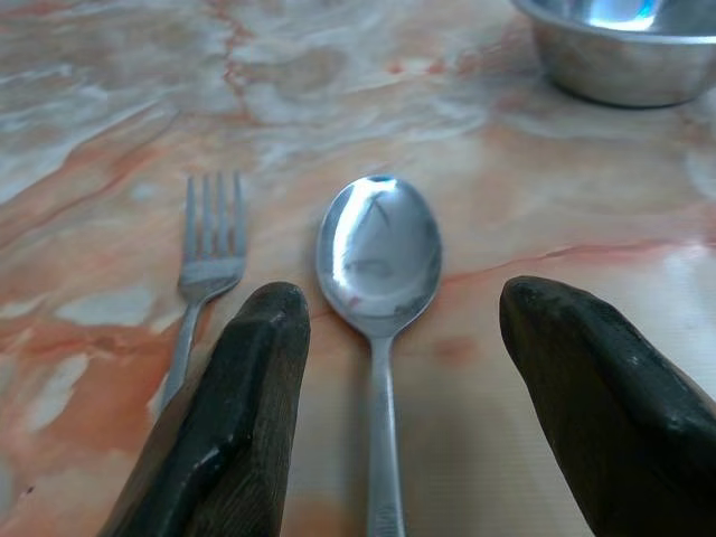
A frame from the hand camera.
How long would a straight line from the spoon at (377, 262) to the surface at (112, 311) be? Give it in meters. 0.090 m
Give me the depth of the spoon at (377, 262). Give it in meters. 0.145 m
At what distance from the camera does the surface at (85, 335) appear? Give it in meters. 0.144 m
